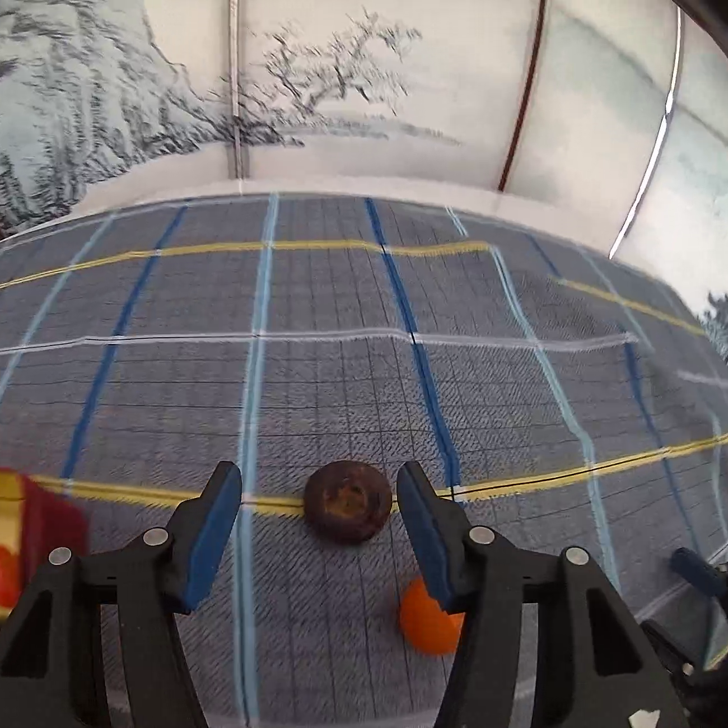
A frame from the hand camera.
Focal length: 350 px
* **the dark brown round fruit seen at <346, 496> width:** 0.037 m.
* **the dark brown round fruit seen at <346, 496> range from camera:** 0.135 m.
